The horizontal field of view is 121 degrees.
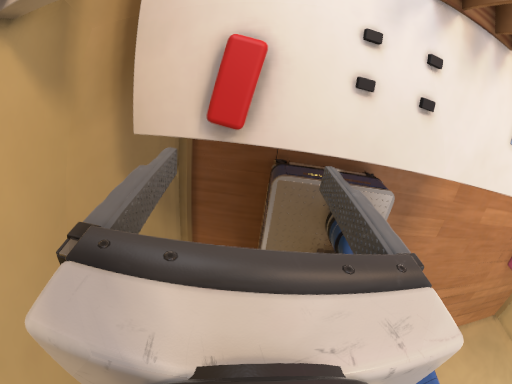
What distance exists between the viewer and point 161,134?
1.159 feet

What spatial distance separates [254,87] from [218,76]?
50mm

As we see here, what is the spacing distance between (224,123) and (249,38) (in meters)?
0.121

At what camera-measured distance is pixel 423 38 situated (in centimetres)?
26.3

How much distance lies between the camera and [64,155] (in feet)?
1.107

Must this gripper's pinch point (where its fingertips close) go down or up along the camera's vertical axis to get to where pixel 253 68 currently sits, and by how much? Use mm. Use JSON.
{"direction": "up", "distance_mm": 139}

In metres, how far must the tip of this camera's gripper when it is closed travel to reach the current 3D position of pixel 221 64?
0.171

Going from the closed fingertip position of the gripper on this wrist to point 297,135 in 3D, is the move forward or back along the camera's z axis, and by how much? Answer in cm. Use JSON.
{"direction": "forward", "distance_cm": 14.2}

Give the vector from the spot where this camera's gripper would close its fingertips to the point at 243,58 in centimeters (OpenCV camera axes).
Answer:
(-1.1, -15.1, 7.0)

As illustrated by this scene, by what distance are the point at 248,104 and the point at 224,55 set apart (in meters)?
0.074

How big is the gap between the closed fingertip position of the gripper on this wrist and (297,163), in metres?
0.892

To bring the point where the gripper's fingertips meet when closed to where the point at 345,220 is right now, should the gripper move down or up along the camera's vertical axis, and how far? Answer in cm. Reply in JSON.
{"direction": "down", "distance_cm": 3.9}

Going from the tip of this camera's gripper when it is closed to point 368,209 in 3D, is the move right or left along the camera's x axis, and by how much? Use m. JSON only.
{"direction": "right", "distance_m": 0.076}

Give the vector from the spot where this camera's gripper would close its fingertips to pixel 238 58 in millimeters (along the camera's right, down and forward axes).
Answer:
(-18, -151, 70)

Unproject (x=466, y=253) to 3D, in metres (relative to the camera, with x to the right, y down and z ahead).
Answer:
(1.724, 0.504, 1.408)

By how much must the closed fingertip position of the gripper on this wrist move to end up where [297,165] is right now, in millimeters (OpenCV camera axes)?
(180, -92, 801)

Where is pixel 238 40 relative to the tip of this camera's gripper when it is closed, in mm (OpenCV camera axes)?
(-18, -173, 59)

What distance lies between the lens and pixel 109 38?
14.88 inches

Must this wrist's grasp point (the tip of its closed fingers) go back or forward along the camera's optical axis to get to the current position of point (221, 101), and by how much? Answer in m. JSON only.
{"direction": "forward", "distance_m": 0.096}

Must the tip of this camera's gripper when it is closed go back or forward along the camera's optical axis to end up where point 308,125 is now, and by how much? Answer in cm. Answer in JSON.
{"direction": "forward", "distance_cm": 13.4}
